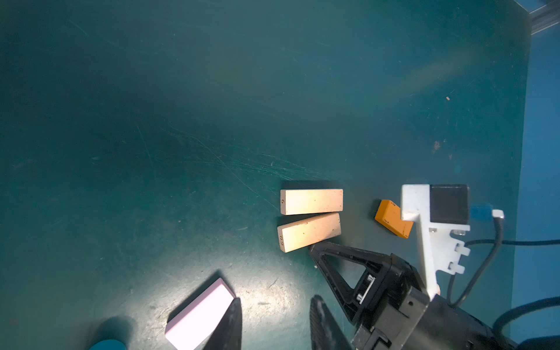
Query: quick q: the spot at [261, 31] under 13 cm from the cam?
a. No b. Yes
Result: a
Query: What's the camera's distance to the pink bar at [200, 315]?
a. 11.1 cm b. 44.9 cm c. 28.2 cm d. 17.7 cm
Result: d
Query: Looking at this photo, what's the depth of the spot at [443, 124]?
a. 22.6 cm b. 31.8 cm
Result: b
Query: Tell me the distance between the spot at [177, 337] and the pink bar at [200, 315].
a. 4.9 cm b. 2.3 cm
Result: b
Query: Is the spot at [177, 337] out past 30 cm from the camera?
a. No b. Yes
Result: a
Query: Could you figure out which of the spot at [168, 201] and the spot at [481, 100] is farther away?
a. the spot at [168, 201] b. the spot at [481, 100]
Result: b
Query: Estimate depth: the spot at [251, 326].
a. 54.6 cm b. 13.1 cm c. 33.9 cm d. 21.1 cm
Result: d
